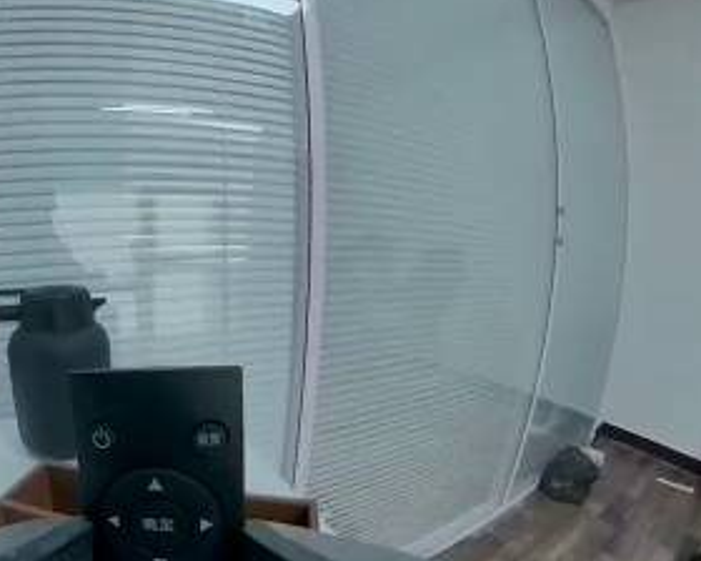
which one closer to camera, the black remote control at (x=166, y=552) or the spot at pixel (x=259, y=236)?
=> the black remote control at (x=166, y=552)
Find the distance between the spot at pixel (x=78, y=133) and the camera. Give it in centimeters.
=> 45.1 centimeters
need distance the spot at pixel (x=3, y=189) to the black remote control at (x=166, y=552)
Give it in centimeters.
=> 56.6 centimeters
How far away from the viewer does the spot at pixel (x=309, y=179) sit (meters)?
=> 0.701 meters
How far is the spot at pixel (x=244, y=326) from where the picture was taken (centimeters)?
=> 65.2 centimeters
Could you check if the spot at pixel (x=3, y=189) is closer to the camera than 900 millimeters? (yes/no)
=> yes
